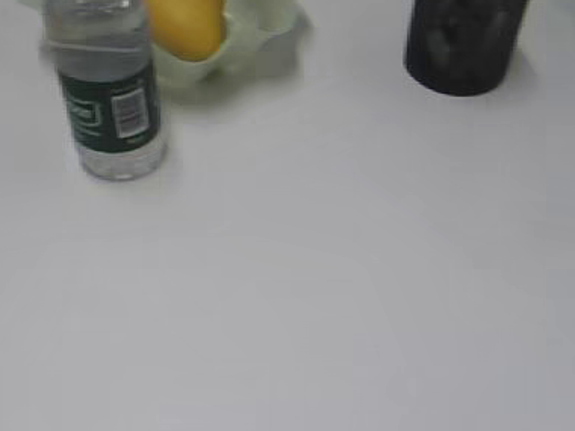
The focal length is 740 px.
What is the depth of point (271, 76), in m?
0.554
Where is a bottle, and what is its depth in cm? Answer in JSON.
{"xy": [96, 17], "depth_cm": 39.3}
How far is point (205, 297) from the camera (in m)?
0.420
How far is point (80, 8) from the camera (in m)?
0.393
